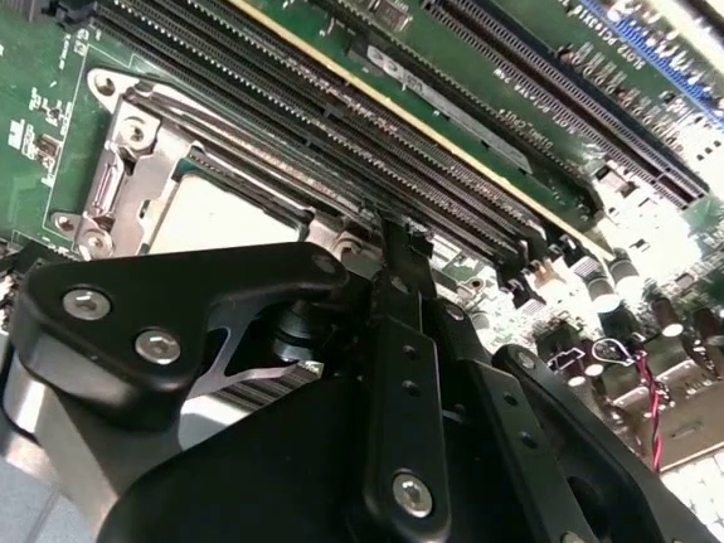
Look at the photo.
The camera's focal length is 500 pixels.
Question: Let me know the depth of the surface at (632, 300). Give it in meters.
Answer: 0.168

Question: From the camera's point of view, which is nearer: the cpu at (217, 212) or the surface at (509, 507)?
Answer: surface at (509, 507)

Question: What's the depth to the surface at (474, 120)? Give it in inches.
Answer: 4.8

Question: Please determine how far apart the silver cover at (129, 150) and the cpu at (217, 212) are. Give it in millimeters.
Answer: 29

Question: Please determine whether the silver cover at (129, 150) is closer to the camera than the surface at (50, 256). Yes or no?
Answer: Yes.

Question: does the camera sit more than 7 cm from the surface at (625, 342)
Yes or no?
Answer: Yes.

